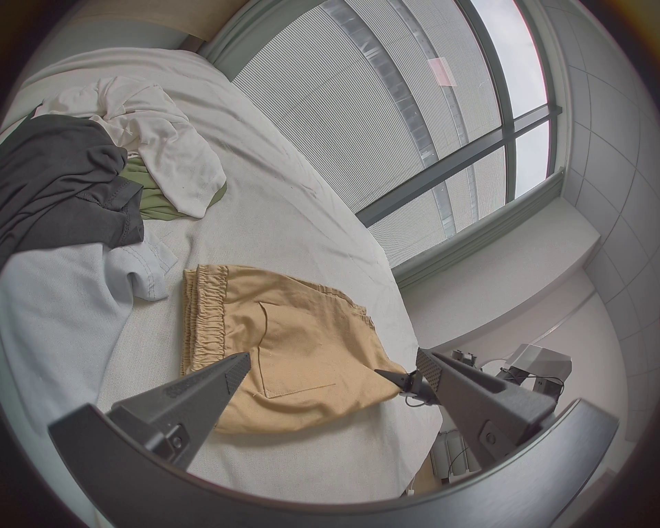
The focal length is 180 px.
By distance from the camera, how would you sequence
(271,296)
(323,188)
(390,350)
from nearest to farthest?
(271,296), (390,350), (323,188)

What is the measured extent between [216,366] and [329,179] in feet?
4.298

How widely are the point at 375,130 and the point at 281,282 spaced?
122.3 cm

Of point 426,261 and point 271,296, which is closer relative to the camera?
point 271,296

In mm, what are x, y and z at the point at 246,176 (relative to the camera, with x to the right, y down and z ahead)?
(-187, -200, 357)

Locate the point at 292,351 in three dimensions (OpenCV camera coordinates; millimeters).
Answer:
(-48, 116, 219)

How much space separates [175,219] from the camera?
0.617ft

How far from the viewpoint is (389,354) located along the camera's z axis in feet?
1.756

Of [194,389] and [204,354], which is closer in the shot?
[194,389]

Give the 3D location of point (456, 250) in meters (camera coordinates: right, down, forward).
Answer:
(1.345, -0.147, 1.642)

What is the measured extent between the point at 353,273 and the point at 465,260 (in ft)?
6.091

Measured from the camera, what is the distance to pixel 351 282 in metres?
0.564

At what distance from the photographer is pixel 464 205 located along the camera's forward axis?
1.392 meters

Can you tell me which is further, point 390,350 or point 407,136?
point 407,136

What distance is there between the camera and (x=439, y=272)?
6.101 ft

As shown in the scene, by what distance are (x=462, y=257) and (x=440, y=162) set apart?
1.118 meters

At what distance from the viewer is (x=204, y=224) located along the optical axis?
0.731ft

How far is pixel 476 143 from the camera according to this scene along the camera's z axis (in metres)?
1.004

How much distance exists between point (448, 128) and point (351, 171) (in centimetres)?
83.9

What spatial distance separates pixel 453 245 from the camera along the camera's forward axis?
1592 mm

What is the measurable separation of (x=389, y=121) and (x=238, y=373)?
1.385m

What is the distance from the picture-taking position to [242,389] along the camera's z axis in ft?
0.443

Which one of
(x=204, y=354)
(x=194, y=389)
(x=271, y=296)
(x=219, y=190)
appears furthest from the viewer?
(x=219, y=190)
